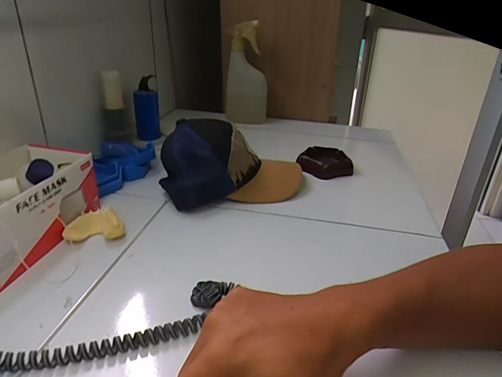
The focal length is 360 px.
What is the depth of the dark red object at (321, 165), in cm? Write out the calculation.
Opposite edges: (295, 161), (353, 167)
Real size ~ 11.2 cm
Size in pixels = sqrt((353 - 295)**2 + (167 - 161)**2) = 58 px
Distance from the camera = focal length * real size / size in pixels = 360 * 11.2 / 58 = 69.5 cm
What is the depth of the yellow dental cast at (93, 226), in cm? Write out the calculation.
Opposite edges: (62, 232), (125, 227)
Real size ~ 8.0 cm
Size in pixels = sqrt((125 - 62)**2 + (232 - 227)**2) = 63 px
Distance from the camera = focal length * real size / size in pixels = 360 * 8.0 / 63 = 45.7 cm
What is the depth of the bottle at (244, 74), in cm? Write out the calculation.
Opposite edges: (248, 20), (248, 124)
Real size ~ 25.8 cm
Size in pixels = 124 - 20 = 104 px
Distance from the camera = focal length * real size / size in pixels = 360 * 25.8 / 104 = 89.3 cm
